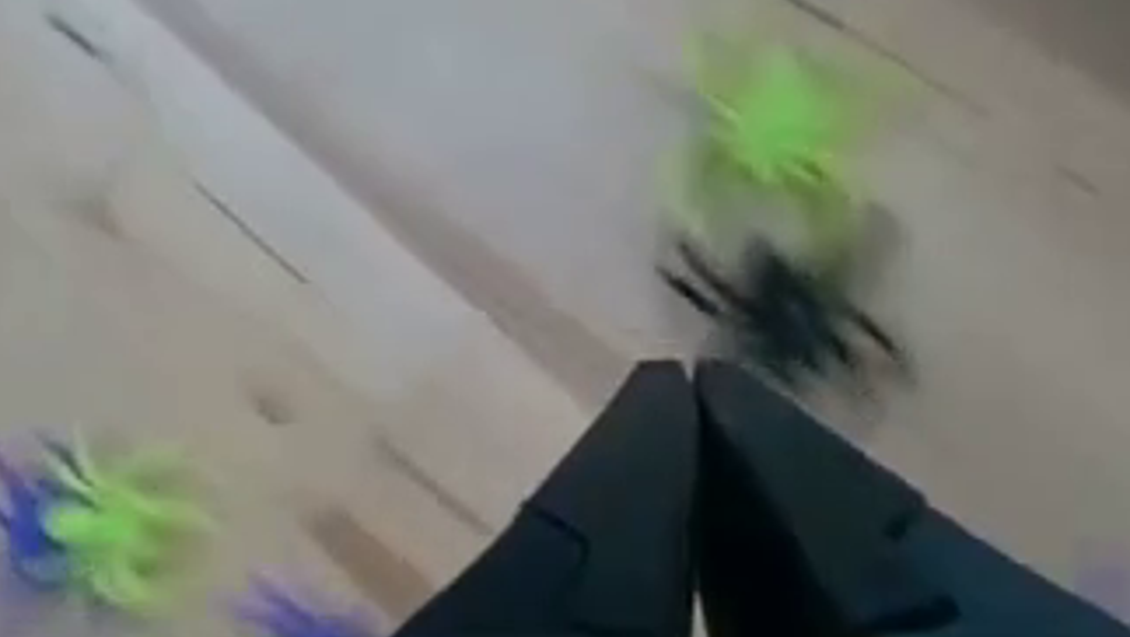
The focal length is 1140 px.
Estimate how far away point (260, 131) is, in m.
0.179
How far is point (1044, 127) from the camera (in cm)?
13.5
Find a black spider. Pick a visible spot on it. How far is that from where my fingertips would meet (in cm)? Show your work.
Where the fingertips would meet: pixel (702, 407), depth ≈ 10.9 cm
Black spider: pixel (799, 334), depth ≈ 14.4 cm
Forward = object depth - fingertip depth = 14.4 - 10.9 = 3.5 cm
Right of the fingertips ≈ 1.6 cm
Down from the fingertips ≈ -0.3 cm
Total distance = √(forward² + right² + down²) = √(3.5² + 1.6² + (-0.3)²) = 3.9 cm
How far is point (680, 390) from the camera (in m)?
0.097
